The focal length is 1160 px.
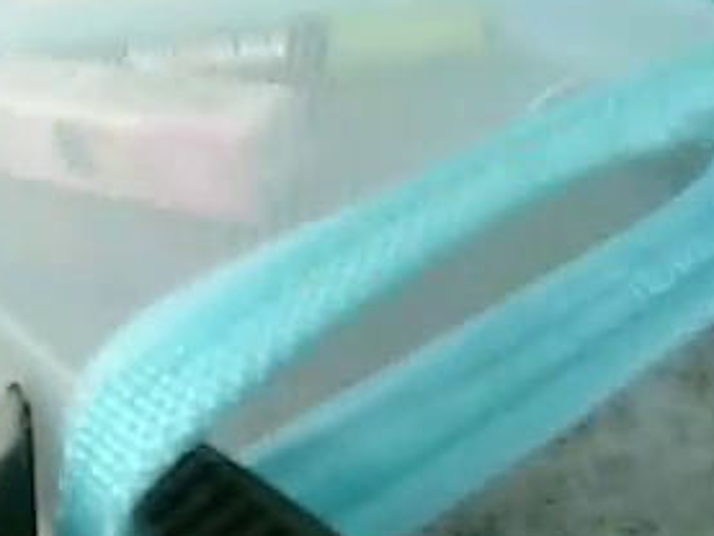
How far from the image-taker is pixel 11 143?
0.189 m

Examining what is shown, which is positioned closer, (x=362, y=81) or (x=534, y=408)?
(x=534, y=408)

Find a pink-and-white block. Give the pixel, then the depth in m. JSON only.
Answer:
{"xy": [125, 132], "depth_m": 0.191}

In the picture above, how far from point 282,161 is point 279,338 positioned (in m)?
0.084

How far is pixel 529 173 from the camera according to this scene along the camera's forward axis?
0.416ft

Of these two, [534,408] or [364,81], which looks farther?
[364,81]

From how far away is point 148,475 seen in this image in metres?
0.101

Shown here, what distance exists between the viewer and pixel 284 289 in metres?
0.109

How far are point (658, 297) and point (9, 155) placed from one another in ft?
0.336

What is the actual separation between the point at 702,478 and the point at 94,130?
0.108m

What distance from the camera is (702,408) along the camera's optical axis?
183 millimetres

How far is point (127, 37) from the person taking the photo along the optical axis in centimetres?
20.9

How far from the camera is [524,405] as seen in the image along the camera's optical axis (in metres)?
0.144

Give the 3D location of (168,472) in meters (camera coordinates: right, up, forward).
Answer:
(-0.017, -0.018, 0.103)

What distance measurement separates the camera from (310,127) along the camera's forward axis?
192mm

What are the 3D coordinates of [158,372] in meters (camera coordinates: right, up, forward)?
(-0.018, -0.009, 0.103)

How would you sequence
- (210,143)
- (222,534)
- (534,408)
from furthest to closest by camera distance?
(210,143) > (534,408) > (222,534)
